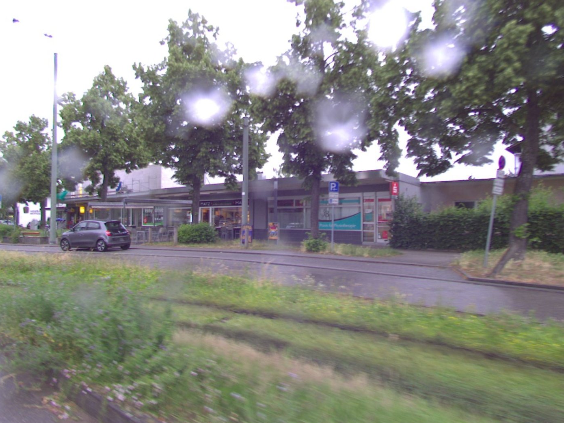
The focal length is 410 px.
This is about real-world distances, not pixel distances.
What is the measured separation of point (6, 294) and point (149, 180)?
3040cm

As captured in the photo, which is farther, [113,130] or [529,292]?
[113,130]

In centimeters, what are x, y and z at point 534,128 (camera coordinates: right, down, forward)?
(784, -250, 1267)

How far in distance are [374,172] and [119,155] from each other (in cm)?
1868

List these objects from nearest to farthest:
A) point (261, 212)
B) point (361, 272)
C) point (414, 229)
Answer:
point (361, 272) < point (414, 229) < point (261, 212)

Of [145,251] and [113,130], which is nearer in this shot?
[145,251]

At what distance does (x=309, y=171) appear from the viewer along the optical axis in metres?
16.8

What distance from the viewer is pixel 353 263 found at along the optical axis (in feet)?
46.9

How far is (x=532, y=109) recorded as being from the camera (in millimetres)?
15229

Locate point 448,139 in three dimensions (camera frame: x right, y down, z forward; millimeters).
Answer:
(6300, -2637, 15422)

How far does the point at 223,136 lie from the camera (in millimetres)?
21336

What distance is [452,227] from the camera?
18.4 metres

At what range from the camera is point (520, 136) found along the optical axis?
15853mm

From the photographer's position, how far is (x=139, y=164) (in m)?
30.4

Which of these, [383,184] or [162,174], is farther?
[162,174]

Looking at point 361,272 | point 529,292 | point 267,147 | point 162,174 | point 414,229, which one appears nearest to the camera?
point 529,292

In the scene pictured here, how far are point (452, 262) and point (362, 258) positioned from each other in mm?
3101

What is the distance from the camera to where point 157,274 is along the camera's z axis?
9.40 metres

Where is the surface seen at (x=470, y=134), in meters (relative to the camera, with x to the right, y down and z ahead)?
(6.53, -2.58, 14.11)

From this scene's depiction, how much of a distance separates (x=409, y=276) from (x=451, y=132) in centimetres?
722

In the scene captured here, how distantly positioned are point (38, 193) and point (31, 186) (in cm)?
98

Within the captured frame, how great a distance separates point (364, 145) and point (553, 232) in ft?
27.1

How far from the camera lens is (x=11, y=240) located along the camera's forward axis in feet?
85.1
